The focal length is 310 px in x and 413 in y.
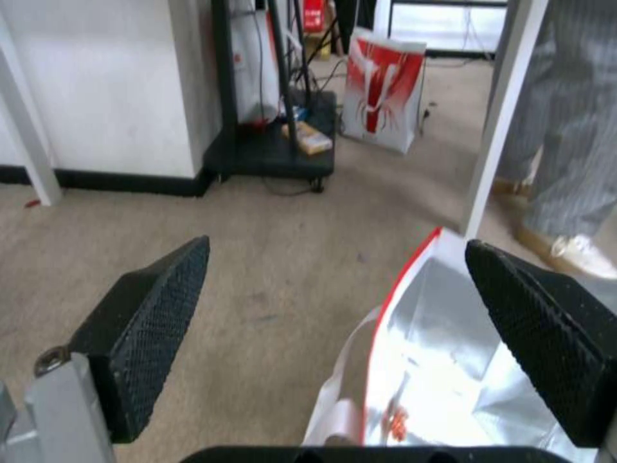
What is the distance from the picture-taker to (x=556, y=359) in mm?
79

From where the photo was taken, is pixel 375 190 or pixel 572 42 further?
pixel 375 190

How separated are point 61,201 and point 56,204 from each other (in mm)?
14

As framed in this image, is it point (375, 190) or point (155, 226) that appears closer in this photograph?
point (155, 226)

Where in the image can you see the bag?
[436, 361]

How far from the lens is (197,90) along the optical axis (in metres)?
0.924

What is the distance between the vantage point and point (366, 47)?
1188 mm

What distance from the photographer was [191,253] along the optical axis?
100 millimetres

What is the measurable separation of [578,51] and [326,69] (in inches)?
64.36

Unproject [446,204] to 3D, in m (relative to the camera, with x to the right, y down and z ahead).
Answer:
(0.436, -0.067, 0.991)

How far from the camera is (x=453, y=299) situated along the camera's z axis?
0.340m

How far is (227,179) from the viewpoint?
3.427ft

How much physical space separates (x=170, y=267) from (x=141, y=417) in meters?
0.030

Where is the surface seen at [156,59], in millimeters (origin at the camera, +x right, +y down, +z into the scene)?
(-400, -337, 802)

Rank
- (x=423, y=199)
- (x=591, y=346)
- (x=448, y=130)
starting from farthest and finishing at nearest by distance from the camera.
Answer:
(x=448, y=130) > (x=423, y=199) > (x=591, y=346)

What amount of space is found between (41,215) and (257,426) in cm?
83.1

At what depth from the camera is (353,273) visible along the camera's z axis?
2.460 ft

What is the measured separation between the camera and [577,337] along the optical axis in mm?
74
